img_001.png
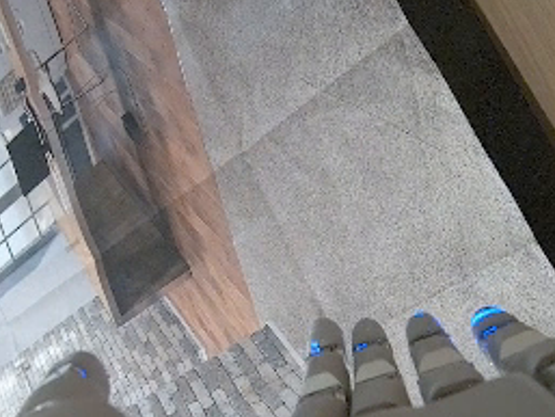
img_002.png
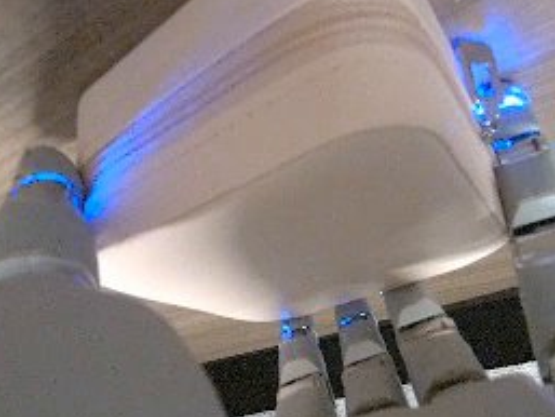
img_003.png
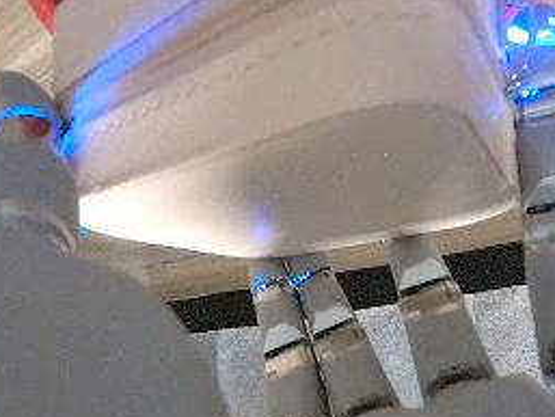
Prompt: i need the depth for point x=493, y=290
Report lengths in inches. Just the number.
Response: 24.9

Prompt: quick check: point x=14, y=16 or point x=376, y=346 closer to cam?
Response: point x=14, y=16

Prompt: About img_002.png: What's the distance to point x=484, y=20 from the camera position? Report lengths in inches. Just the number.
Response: 5.5

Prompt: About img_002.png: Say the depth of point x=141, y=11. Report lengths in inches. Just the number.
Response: 4.6

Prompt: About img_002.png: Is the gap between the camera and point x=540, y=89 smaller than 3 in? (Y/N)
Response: N

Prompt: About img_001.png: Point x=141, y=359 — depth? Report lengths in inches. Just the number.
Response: 21.5

